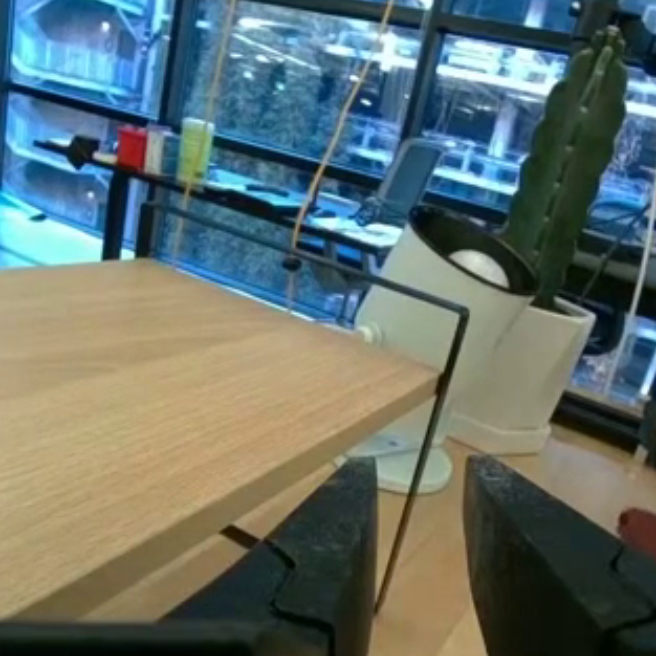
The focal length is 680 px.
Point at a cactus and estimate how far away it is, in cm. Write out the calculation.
Location: (566, 162)
Edges: (530, 149), (601, 176)
Size in the image = √((601 - 530)² + (176 - 149)²) = 76 px
True size ≈ 6.7 cm
Depth = focal length · true size / size in the image = 680 · 6.7 / 76 = 59.9 cm
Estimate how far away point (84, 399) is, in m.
0.217
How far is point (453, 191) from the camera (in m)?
3.476
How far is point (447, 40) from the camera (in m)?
3.435
